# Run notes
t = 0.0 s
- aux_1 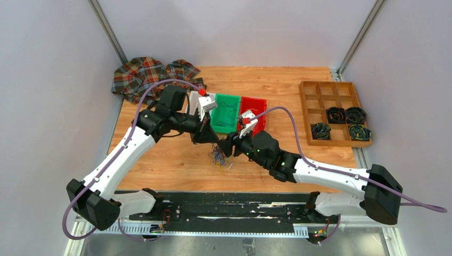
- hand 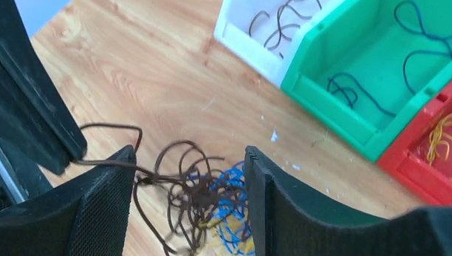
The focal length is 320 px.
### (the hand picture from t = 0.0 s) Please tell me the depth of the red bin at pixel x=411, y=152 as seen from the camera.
296 mm.

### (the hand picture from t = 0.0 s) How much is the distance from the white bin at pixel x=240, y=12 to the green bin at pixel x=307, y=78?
123 mm.

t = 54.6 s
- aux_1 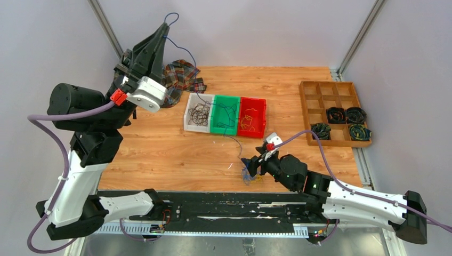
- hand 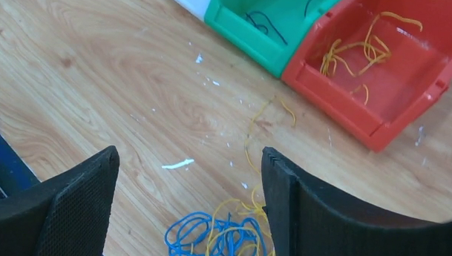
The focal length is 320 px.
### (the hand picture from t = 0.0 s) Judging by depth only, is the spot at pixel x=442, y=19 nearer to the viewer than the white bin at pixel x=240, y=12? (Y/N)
Y.

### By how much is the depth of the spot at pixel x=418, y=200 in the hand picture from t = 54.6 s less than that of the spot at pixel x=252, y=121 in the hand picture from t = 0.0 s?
67 mm.

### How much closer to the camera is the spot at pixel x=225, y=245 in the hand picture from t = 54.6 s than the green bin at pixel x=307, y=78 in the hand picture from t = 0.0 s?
58 mm.

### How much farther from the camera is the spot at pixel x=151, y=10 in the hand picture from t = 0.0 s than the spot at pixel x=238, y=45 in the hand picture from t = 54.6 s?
145 mm.

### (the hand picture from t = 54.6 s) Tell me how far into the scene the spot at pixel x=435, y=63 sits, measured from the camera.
370 mm.

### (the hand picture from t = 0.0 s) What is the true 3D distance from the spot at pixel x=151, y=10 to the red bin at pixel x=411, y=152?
414 mm.

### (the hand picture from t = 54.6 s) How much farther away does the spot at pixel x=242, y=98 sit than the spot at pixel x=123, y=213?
52 mm.

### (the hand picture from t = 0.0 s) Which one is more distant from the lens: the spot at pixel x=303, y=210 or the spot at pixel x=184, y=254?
The spot at pixel x=184, y=254.

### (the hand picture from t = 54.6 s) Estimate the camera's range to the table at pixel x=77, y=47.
407 mm.

